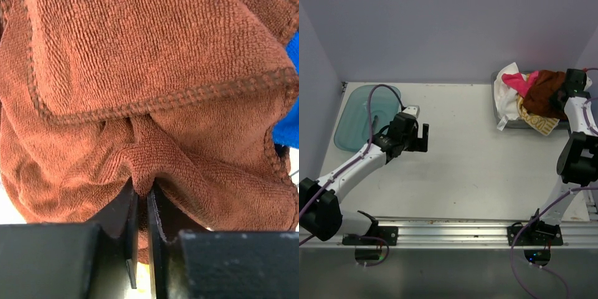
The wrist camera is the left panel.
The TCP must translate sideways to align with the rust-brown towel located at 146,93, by 0.2cm right.
